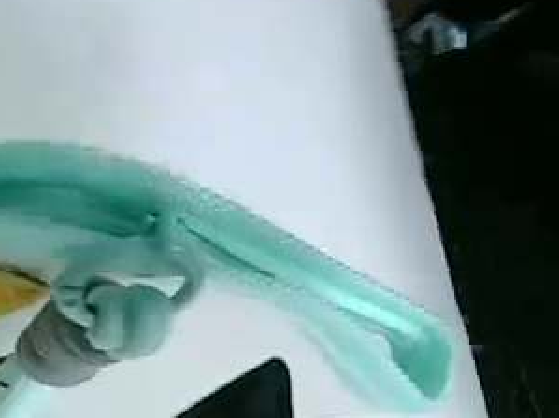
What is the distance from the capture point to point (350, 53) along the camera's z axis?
50.9cm

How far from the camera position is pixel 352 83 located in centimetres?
50.4

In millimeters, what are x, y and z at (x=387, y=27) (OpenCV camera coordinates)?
(68, -113, 537)

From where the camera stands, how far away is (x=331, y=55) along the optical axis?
49.9 cm

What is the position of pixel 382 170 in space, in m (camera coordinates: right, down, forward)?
(0.061, -0.023, 0.503)

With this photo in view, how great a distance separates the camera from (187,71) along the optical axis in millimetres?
433

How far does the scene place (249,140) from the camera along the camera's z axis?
445 mm

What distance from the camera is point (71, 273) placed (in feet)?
0.56

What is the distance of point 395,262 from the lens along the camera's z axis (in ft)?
1.61

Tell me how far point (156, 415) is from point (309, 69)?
0.21 metres

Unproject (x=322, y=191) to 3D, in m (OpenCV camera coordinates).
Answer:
(0.024, -0.010, 0.468)

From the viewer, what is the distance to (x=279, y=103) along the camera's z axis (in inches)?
18.29

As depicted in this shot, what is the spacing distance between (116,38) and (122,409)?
17.1 cm

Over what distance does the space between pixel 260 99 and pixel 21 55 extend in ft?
0.41

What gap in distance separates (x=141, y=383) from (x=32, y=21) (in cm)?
16.3

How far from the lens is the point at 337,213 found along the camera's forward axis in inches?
18.55

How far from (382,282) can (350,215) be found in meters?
0.04

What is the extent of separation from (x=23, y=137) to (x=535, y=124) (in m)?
0.42
